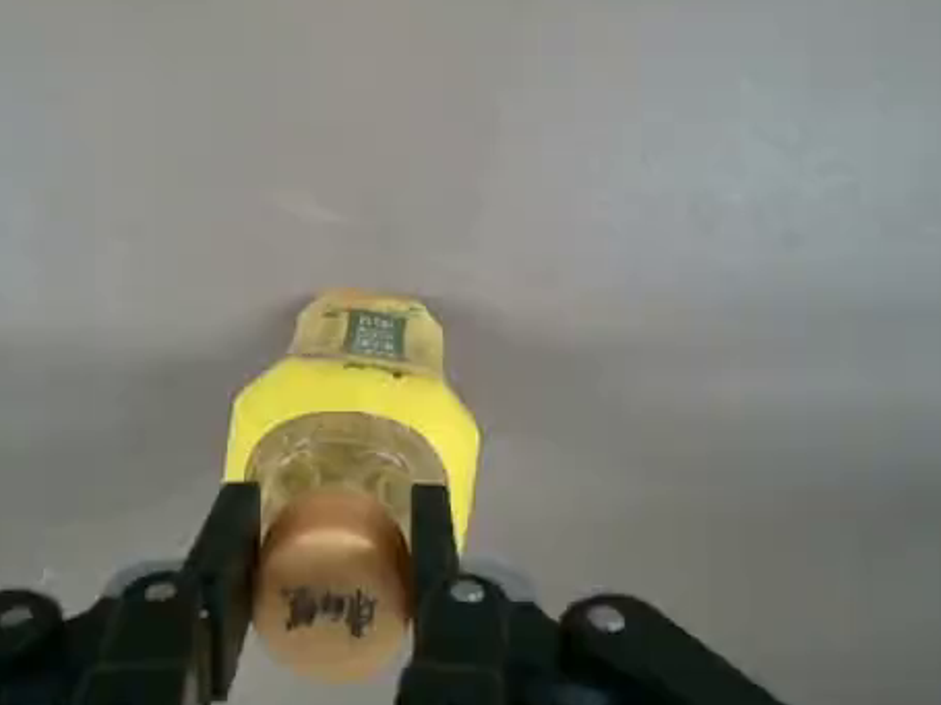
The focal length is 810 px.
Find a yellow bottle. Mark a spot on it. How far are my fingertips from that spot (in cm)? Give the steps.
Where the fingertips would meet: at (337, 526), depth ≈ 15.6 cm
Yellow bottle: at (356, 418), depth ≈ 18.1 cm
Ahead = object depth − fingertip depth = 18.1 − 15.6 = 2.5 cm
Right of the fingertips ≈ 0.3 cm
Down from the fingertips ≈ -1.6 cm
Total distance = √(ahead² + right² + down²) = √(2.5² + 0.3² + (-1.6)²) = 3.0 cm
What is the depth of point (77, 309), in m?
0.374
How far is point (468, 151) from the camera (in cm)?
37.4
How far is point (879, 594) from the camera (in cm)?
37.6
